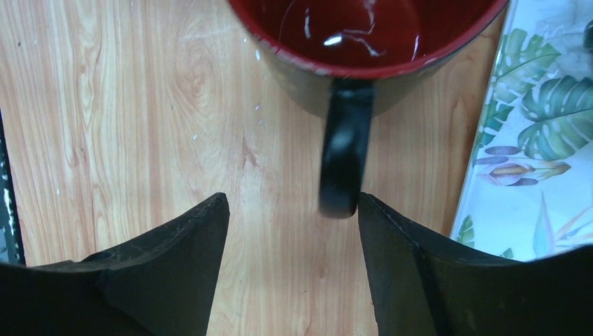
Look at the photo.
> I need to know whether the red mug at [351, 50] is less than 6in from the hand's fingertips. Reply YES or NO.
YES
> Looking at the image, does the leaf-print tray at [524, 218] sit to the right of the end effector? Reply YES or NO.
YES
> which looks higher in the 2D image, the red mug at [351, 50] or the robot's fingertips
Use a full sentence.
The red mug at [351, 50] is higher in the 2D image.
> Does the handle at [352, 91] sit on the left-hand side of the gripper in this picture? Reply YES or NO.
NO
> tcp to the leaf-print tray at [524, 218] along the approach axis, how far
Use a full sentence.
In the pointing direction, the distance still to close between the jaws and the leaf-print tray at [524, 218] is 1.1in.
